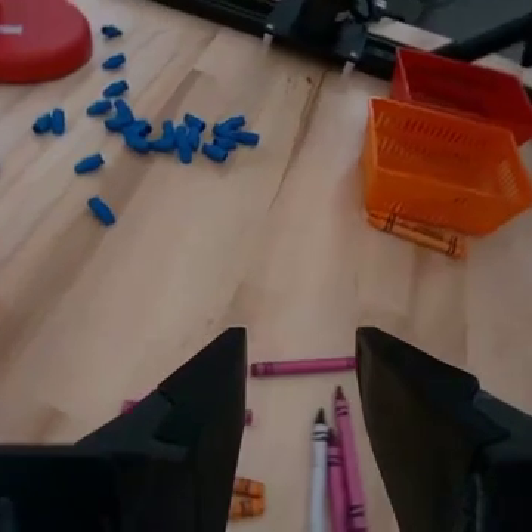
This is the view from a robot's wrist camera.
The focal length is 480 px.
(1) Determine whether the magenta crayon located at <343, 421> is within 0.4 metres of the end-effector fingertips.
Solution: Yes.
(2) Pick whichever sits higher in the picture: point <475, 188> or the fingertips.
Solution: Point <475, 188>.
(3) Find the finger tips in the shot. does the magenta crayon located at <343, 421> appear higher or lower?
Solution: Lower.
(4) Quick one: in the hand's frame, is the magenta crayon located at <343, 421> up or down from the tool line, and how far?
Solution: Down 0.144 metres.
